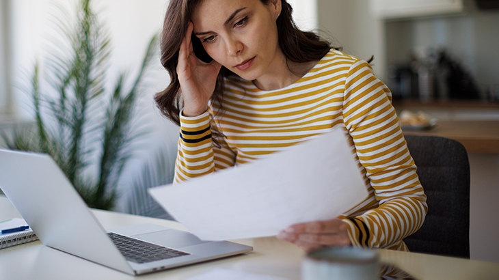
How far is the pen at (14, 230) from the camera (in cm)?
101.5
